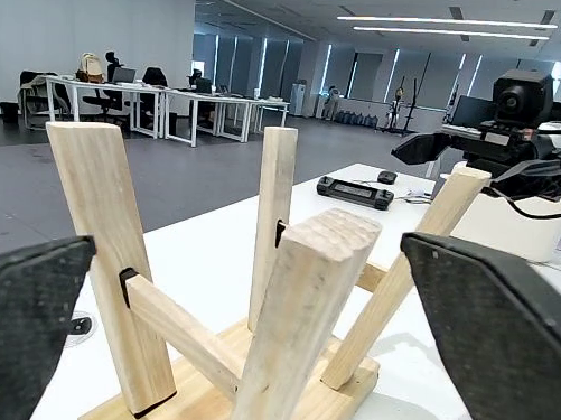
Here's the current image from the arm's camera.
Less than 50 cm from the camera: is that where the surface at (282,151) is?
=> Yep.
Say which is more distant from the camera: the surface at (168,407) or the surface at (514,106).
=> The surface at (514,106).
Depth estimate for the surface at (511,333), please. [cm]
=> 6.4 cm.
